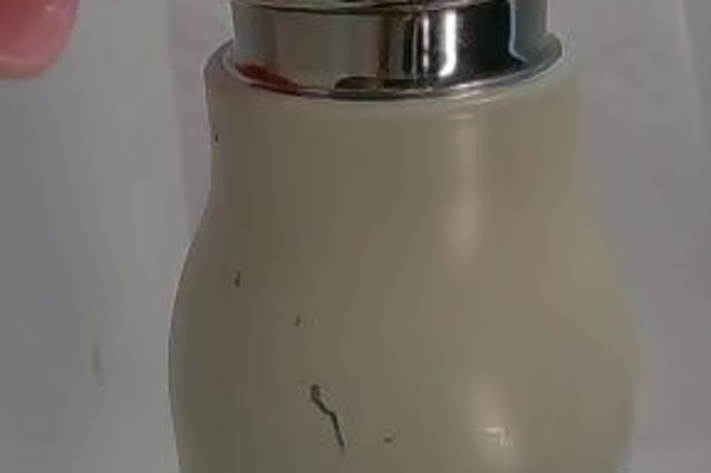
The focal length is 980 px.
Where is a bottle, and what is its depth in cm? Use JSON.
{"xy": [402, 380], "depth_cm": 12.1}
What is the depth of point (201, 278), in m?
0.13
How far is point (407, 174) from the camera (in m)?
0.12
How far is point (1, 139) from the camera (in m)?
0.31
